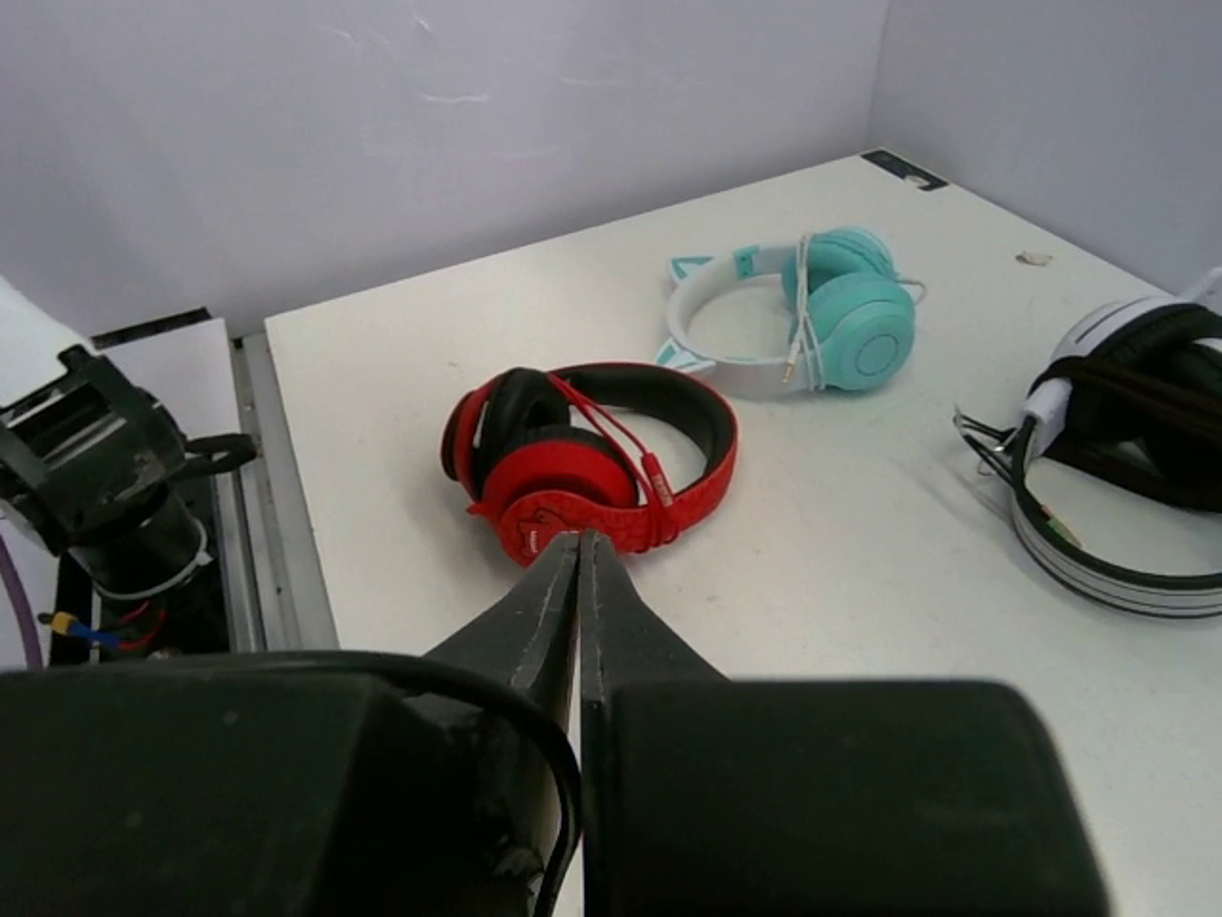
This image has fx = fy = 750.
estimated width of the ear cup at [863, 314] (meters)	0.07
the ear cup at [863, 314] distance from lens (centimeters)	50
